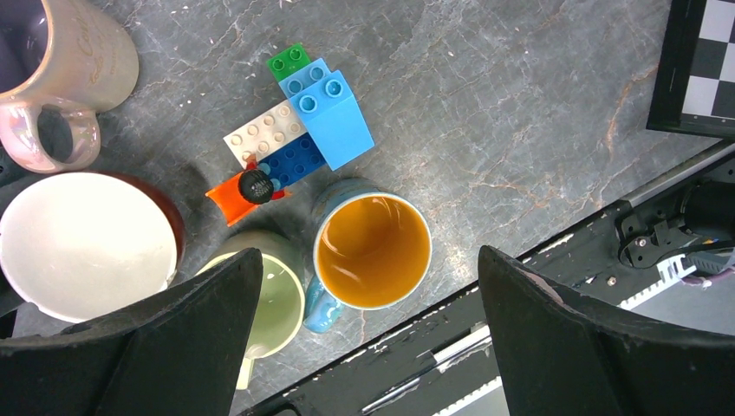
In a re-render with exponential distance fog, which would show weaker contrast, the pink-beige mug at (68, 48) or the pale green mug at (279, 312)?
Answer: The pale green mug.
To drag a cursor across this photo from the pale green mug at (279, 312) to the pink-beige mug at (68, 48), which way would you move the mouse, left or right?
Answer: Left.
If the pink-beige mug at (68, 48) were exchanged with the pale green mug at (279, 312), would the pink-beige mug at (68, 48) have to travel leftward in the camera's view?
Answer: No.
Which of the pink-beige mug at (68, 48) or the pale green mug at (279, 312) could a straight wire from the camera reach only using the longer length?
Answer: The pale green mug.
